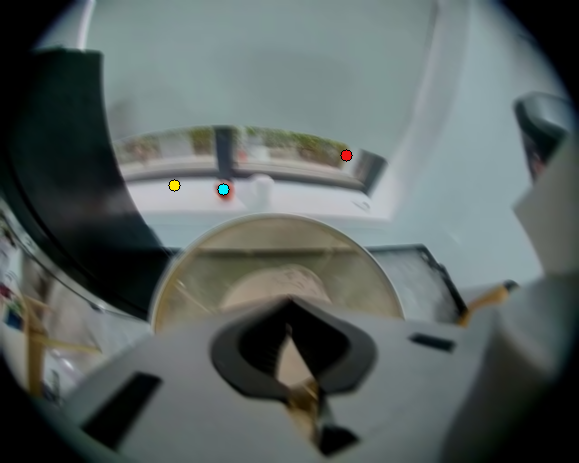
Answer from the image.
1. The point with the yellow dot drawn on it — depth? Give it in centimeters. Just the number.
59.5
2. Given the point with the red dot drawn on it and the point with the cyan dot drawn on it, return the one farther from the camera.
point with the red dot drawn on it
